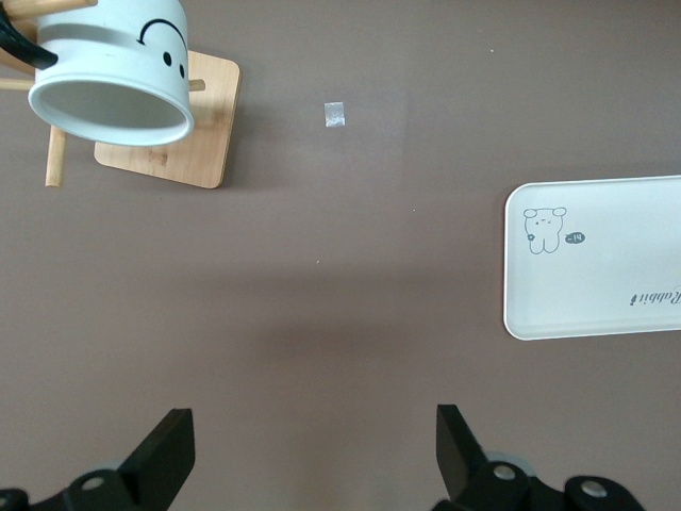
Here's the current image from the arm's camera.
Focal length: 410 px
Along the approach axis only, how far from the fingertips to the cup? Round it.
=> For the fingertips to be even with the cup, the arm must advance 9 cm.
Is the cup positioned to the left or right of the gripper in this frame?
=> Relative to the gripper, the cup is on the left.
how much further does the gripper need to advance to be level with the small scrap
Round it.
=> The approach-axis offset between the TCP and the small scrap is 38 cm.
